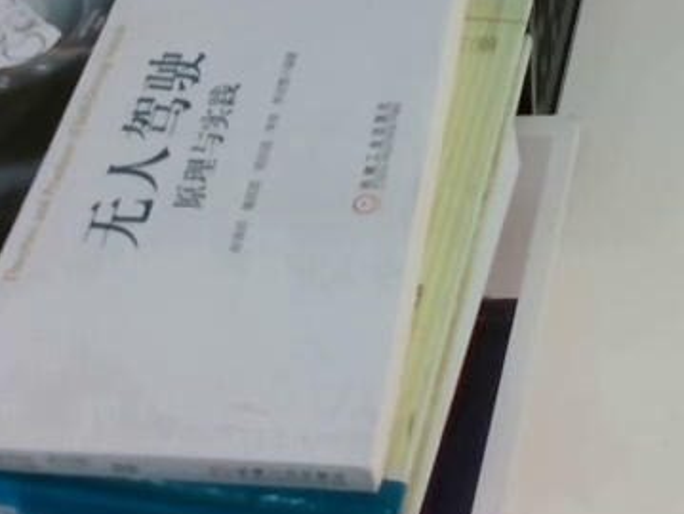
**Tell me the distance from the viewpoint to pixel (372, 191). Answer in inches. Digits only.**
11.7

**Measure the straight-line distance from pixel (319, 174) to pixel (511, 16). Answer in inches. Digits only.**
3.7

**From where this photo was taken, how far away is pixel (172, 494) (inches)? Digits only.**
10.5

